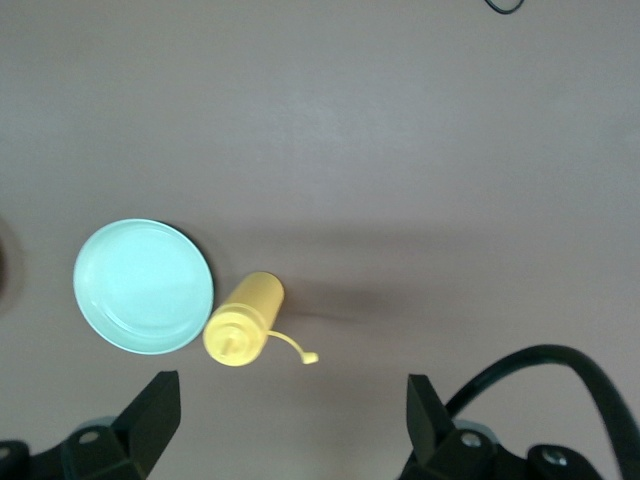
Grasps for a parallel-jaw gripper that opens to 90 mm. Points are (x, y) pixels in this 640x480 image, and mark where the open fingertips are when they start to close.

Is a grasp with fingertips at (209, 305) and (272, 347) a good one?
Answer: Yes

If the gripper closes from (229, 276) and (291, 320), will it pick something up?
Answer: No

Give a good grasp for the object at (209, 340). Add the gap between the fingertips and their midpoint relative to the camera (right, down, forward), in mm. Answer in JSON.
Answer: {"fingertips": [[228, 294], [253, 366]], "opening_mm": 86, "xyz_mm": [-88, 97, 420]}

